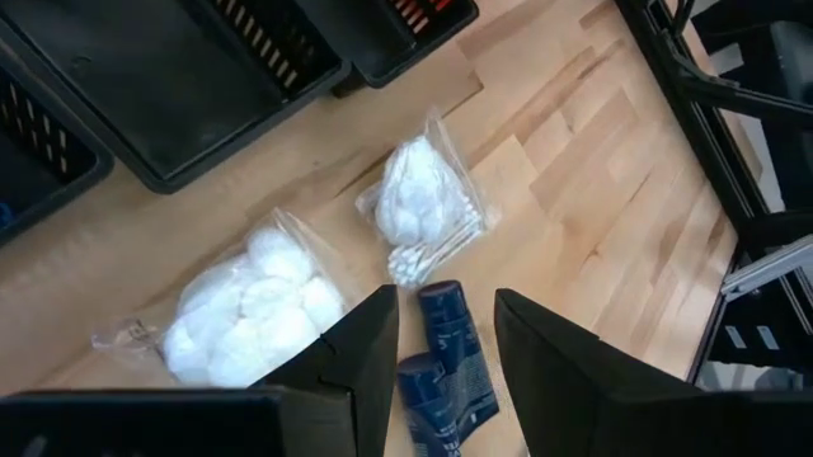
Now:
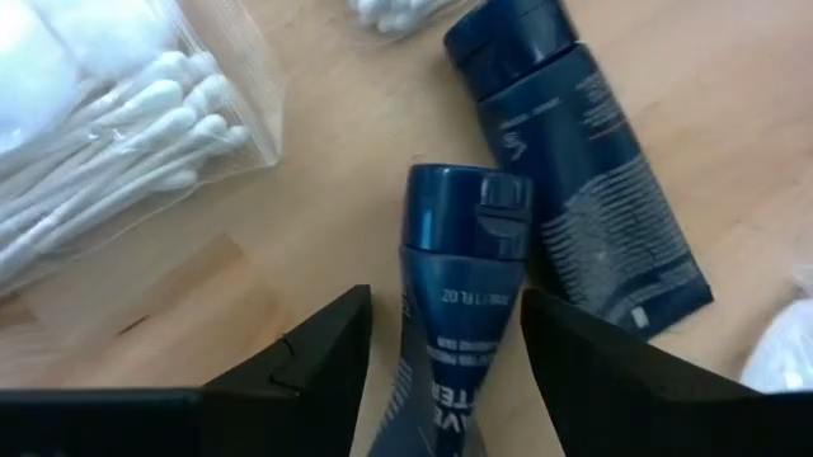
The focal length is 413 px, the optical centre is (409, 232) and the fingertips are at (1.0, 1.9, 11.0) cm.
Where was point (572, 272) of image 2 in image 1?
[455, 396]
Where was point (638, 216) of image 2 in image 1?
[477, 374]
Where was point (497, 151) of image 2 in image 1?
[432, 343]
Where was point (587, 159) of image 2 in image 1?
[465, 352]
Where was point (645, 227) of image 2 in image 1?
[479, 379]
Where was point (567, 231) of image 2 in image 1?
[456, 379]
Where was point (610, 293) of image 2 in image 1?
[464, 406]
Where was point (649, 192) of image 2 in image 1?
[482, 365]
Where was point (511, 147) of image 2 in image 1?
[440, 344]
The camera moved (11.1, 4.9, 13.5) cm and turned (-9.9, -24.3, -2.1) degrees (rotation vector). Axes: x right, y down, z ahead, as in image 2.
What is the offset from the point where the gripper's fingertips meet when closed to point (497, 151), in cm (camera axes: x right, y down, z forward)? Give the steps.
Same point in image 1: (432, 343)
Lens distortion: small
Corrected for the turn = (432, 343) rotated by (9.9, 24.3, 2.1) degrees = (617, 281)
Disparity in y = 281 − 151 = 130 px
Pixels from centre = 281 − 232 = 49 px
Depth = (focal length × move down − pixels from centre × move ahead) ÷ disparity = (413 × 4.9 − 49 × 13.5) ÷ 130 = (2023.7 − 661.5) ÷ 130 = 1362.2 ÷ 130 = 10.5 cm
Right of the camera = (x − centre x) × depth ÷ focal length = (497 − 409) × 10.5 ÷ 413 = 2.2 cm
Down from the camera = (y − centre y) × depth ÷ focal length = (151 − 232) × 10.5 ÷ 413 = -2.1 cm
From the fingertips = (right, down, depth) − fingertips = (2.2, -2.1, 10.5) − (1.0, 1.9, 11.0) = (1.2, -4.0, -0.5) cm
Between the fingers? no
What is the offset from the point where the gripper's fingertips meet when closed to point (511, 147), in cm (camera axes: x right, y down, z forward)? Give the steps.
Same point in image 1: (440, 344)
Lens distortion: small
Corrected for the turn = (440, 344) rotated by (9.9, 24.3, 2.1) degrees = (626, 283)
Disparity in y = 283 − 147 = 136 px
Pixels from centre = 283 − 232 = 51 px
Depth = (focal length × move down − pixels from centre × move ahead) ÷ disparity = (413 × 4.9 − 51 × 13.5) ÷ 136 = (2023.7 − 688.5) ÷ 136 = 1335.2 ÷ 136 = 9.8 cm
Right of the camera = (x − centre x) × depth ÷ focal length = (511 − 409) × 9.8 ÷ 413 = 2.4 cm
Down from the camera = (y − centre y) × depth ÷ focal length = (147 − 232) × 9.8 ÷ 413 = -2.0 cm
From the fingertips = (right, down, depth) − fingertips = (2.4, -2.0, 9.8) − (1.0, 1.9, 11.0) = (1.4, -3.9, -1.2) cm
Between the fingers? no
